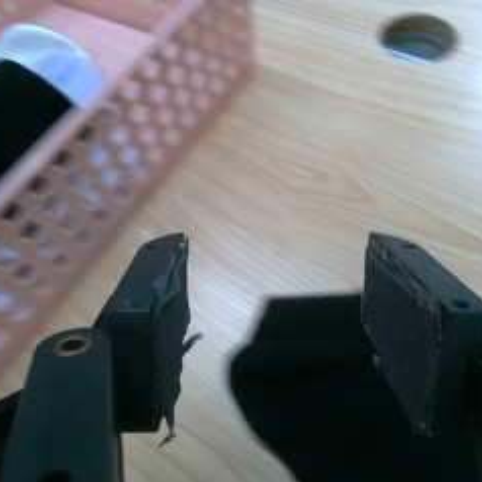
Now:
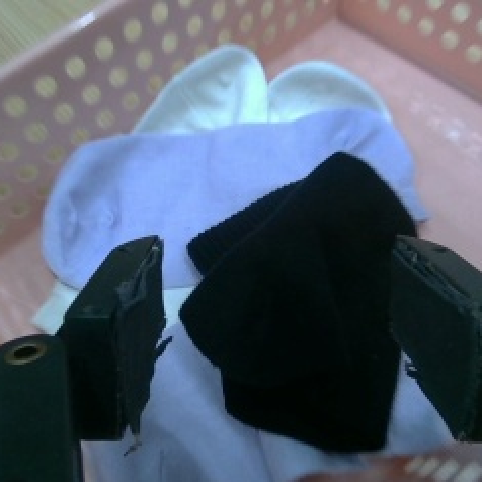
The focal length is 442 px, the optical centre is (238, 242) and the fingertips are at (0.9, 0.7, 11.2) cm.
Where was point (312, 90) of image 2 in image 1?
[27, 47]
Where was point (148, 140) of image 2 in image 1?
out of view
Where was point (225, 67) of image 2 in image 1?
out of view
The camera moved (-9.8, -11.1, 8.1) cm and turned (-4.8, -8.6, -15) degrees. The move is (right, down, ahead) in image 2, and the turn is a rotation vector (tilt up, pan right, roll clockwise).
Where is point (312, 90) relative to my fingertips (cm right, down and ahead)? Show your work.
Same point in image 1: (27, 47)
Lens distortion: small
Without the rotation = (27, 47) rotated by (4.8, 8.6, 15) degrees = (156, -28)
Parallax in x = 156 - 312 = -156 px
Pixels from centre = 156 - 238 = -82 px
Depth = (focal length * move right - pixels from centre * move ahead) / parallax = (442 * (-9.8) - (-82) * 8.1) / (-156) = (-4331.6 - (-664.2)) / (-156) = -3667.4 / (-156) = 23.5 cm
Right of the camera = (x - centre x) * depth / focal length = (312 - 238) * 23.5 / 442 = 3.9 cm
Down from the camera = (y - centre y) * depth / focal length = (90 - 242) * 23.5 / 442 = -8.1 cm
From the fingertips = (right, down, depth) - fingertips = (3.9, -8.1, 23.5) - (0.9, 0.7, 11.2) = (3.0, -8.8, 12.3) cm
If I closed now, would that point be between the fingertips? no
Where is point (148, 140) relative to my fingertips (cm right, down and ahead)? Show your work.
Same point in image 1: out of view, so can't triangulate
Depth by eye ≈ 23.2 cm
Right of the camera = (x - centre x) * depth / focal length = (148 - 238) * 23.2 / 442 = -4.7 cm
Down from the camera = (y - centre y) * depth / focal length = (140 - 242) * 23.2 / 442 = -5.4 cm
From the fingertips = (right, down, depth) - fingertips = (-4.7, -5.4, 23.2) - (0.9, 0.7, 11.2) = (-5.6, -6.1, 12.0) cm
If I closed now, would that point be between the fingertips? no
